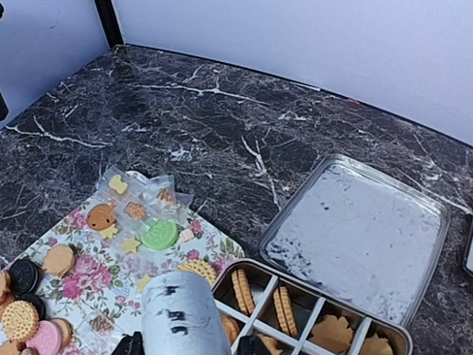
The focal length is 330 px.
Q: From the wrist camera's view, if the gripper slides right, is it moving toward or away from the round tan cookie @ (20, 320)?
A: away from
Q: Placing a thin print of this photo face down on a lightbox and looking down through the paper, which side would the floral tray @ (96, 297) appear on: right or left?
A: right
